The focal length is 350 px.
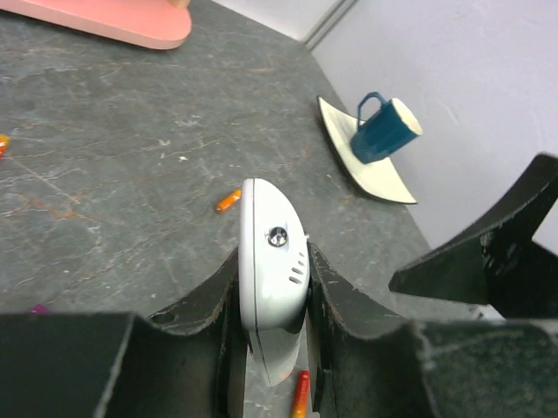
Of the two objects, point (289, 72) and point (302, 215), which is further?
point (289, 72)

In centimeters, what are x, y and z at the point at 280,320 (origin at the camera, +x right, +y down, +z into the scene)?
(0.0, 2.9, 8.8)

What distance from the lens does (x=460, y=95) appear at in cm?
67.7

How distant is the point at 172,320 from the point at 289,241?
3.5cm

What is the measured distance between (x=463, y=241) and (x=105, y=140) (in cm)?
30.1

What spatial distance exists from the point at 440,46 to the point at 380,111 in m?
0.233

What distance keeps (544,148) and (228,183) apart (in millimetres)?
573

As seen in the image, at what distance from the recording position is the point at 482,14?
63.8 centimetres

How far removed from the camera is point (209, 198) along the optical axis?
0.363m

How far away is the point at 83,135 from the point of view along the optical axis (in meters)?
0.301

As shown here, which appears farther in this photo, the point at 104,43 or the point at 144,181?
the point at 104,43

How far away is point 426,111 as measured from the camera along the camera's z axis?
0.719 metres

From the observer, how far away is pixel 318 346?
9.6 cm

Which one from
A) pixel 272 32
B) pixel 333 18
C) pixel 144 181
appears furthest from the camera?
pixel 333 18

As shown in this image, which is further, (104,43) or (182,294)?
(104,43)

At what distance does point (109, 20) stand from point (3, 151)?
0.195 metres

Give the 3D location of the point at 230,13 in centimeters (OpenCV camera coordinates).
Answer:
(-9.0, -36.4, 63.8)

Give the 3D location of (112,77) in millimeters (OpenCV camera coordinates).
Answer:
(-174, -137, 360)

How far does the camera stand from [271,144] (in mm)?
498

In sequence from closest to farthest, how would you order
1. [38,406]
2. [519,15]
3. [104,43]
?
1. [38,406]
2. [104,43]
3. [519,15]

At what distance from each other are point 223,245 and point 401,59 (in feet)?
2.050

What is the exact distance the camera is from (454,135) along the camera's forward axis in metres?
0.687

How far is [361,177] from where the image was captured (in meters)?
0.624
